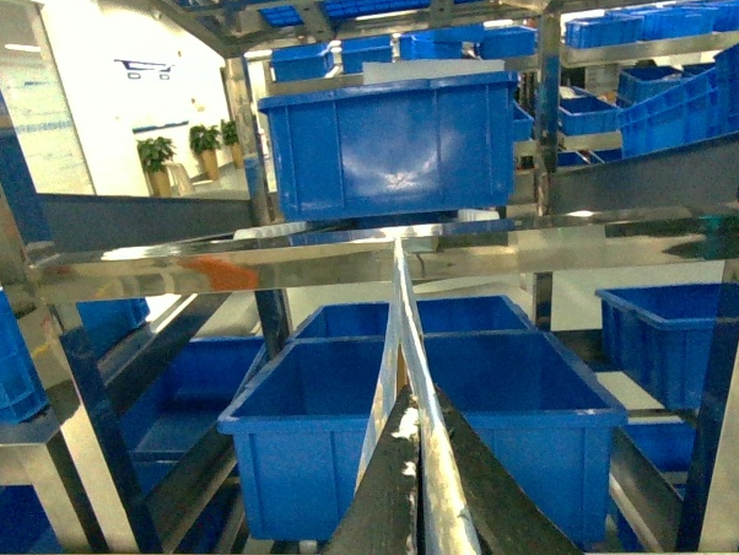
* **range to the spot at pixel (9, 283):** 0.45 m
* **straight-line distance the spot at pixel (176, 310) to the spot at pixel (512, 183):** 0.58 m
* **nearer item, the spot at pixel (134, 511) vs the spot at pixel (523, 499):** the spot at pixel (523, 499)
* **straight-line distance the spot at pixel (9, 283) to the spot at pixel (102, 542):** 0.33 m
